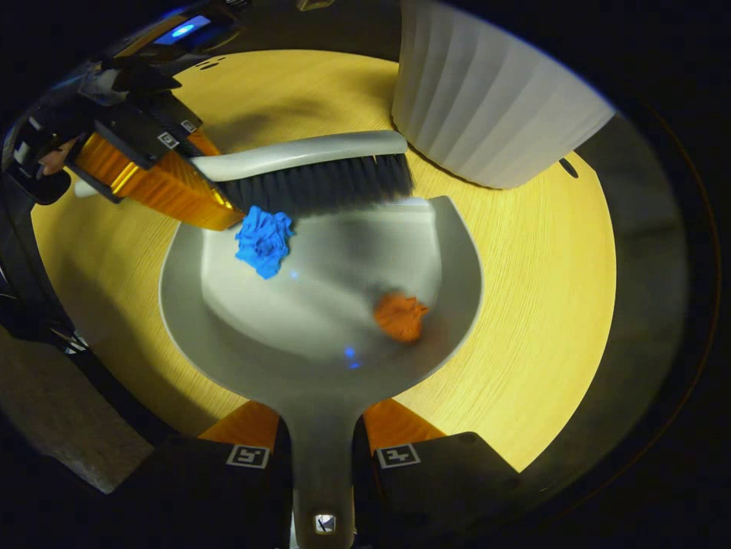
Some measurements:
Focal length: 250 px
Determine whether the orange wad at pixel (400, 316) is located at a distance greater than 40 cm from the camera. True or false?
false

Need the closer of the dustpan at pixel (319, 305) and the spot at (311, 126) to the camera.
the dustpan at pixel (319, 305)

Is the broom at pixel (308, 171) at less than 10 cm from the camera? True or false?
false

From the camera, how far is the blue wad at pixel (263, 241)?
15.8 cm

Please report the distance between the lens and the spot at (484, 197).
23.6 cm

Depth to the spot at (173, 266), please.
12.8 cm

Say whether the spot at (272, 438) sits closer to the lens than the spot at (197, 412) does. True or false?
true

